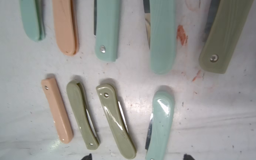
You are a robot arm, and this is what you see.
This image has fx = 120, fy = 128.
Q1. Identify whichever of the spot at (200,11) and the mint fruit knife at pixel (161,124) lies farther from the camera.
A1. mint fruit knife at pixel (161,124)

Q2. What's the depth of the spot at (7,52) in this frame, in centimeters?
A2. 19.2

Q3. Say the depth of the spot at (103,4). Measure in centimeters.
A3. 11.3

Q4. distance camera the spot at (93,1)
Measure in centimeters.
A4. 12.5

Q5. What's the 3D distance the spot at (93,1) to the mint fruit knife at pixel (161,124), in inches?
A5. 5.1

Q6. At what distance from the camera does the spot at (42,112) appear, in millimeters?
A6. 210

